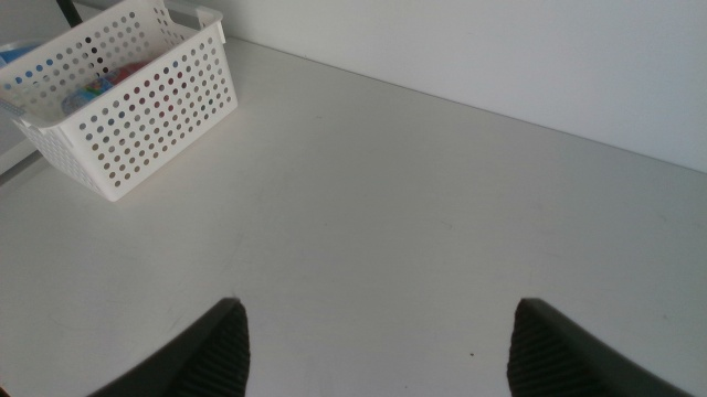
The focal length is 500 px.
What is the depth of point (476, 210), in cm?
58.9
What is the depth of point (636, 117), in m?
0.60
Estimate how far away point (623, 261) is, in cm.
51.8
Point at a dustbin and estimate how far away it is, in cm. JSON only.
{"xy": [144, 105], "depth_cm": 62.1}
